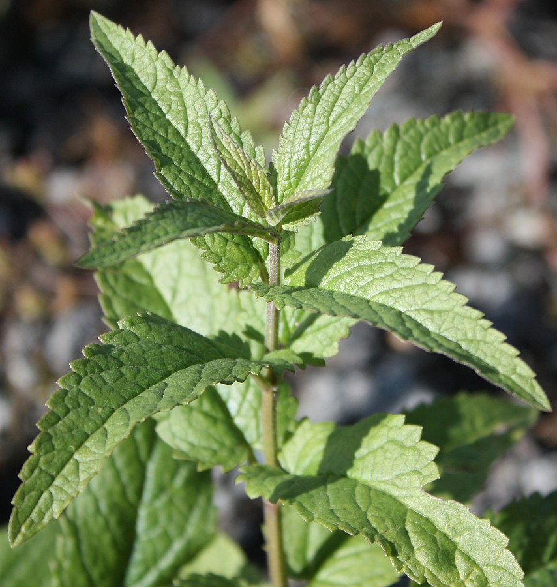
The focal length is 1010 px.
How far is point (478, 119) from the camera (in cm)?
25.6
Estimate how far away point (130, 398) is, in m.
0.20
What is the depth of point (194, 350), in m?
0.22
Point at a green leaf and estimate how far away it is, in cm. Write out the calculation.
Pixel: (404, 307)
Edge pixels: (300, 263), (548, 401)
Span in pixels = √((548 - 300)² + (401 - 263)²) = 284 px
Physical span ≈ 5.6 cm
Depth = focal length × physical span / span in pixels = 1010 × 5.6 / 284 = 19.9 cm
